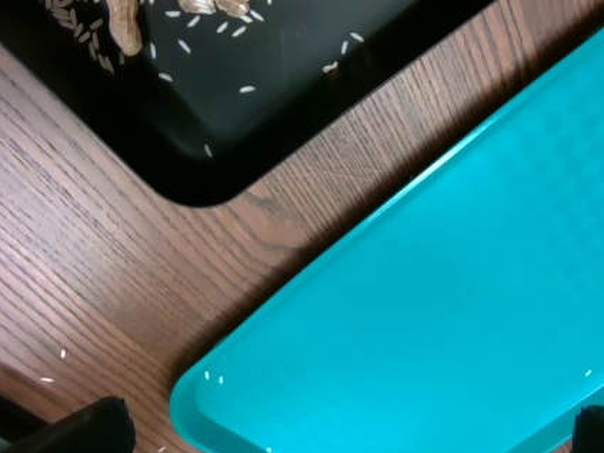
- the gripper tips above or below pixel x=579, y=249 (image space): below
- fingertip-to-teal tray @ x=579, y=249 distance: 277 millimeters
